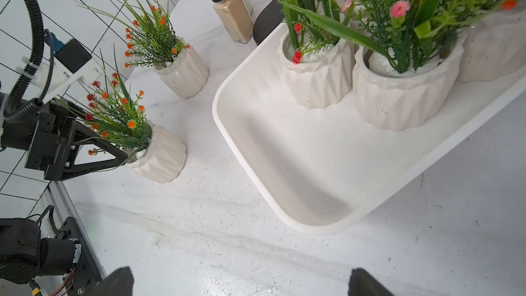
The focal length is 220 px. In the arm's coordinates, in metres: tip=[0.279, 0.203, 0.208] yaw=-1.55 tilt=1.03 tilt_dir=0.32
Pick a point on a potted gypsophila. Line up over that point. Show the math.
Potted gypsophila: pixel (157, 48)
Going straight down, the gripper lands at: (316, 282)
Offset right in the image ~ -0.199 m
Offset up in the image ~ 0.333 m
Image right, in the arm's axes = (cos(yaw), sin(yaw)) = (cos(-1.55), sin(-1.55)) = (0.021, -1.000)
Image up, in the arm's axes = (-sin(yaw), cos(yaw)) = (1.000, 0.021)
Move = offset right * image right + offset up * image up = -0.199 * (0.021, -1.000) + 0.333 * (1.000, 0.021) = (0.329, 0.206) m
Goal = tip + move = (0.279, 0.203) + (0.329, 0.206) = (0.608, 0.409) m
Distance to move = sqrt(0.329**2 + 0.206**2) = 0.388 m
Lined up before moving (within 0.02 m)? 0.388 >= 0.02, so no
